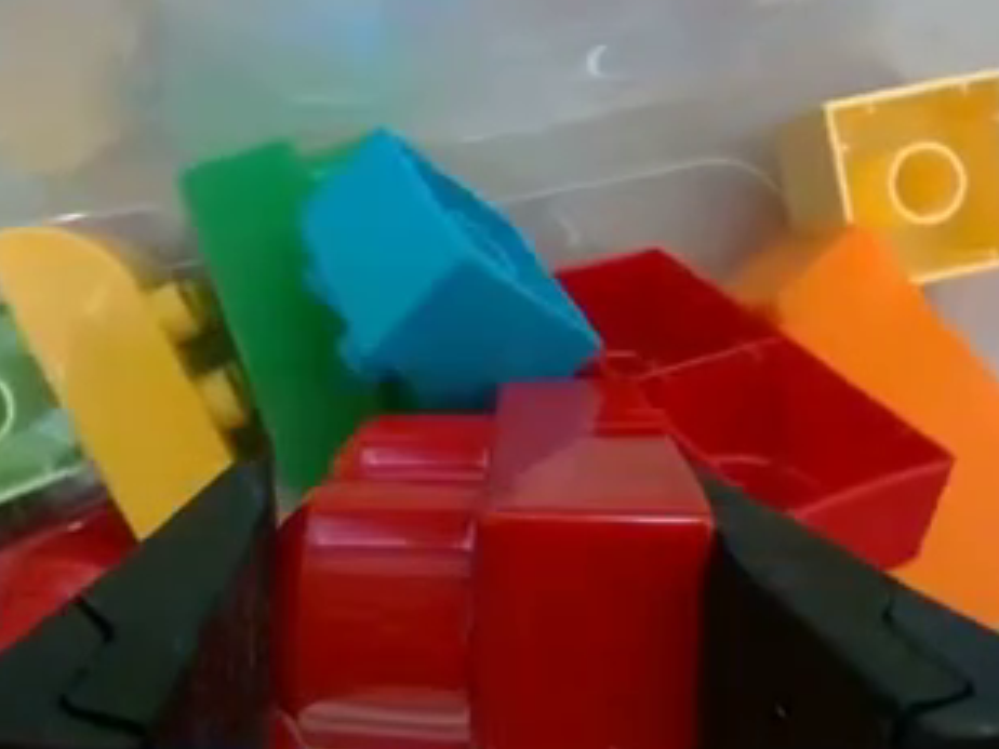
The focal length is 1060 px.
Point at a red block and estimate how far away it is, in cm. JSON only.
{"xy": [780, 426], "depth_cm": 14.3}
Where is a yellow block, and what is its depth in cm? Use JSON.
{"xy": [108, 325], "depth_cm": 15.9}
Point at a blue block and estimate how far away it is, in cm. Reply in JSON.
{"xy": [462, 322], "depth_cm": 12.3}
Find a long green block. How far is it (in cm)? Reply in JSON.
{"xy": [244, 192], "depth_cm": 15.3}
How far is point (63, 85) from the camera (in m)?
0.192
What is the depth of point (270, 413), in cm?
15.0
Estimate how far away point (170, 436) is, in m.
0.159
